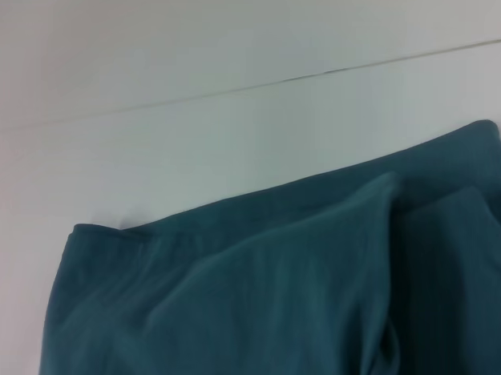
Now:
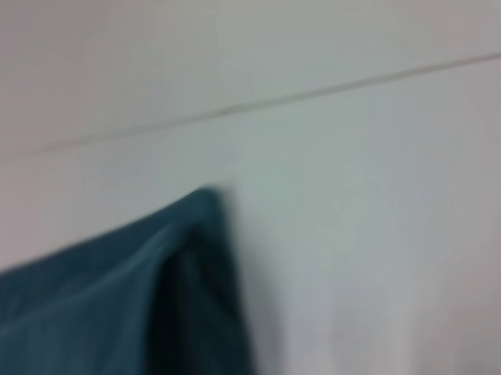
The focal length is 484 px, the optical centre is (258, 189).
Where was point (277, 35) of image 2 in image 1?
out of view
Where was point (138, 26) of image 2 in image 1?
out of view
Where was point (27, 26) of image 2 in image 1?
out of view
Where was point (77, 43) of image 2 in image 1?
out of view
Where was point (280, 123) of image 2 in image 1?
out of view
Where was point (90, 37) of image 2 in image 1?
out of view
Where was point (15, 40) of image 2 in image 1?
out of view
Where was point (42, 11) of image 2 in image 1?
out of view
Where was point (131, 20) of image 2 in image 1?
out of view
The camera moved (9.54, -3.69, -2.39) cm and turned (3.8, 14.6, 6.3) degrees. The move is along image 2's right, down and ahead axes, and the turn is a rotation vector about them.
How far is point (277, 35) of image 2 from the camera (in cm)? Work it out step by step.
In image 1: out of view, so can't triangulate
Depth ≈ 36.5 cm
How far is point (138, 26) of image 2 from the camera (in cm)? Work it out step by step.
In image 1: out of view, so can't triangulate
Depth ≈ 42.6 cm
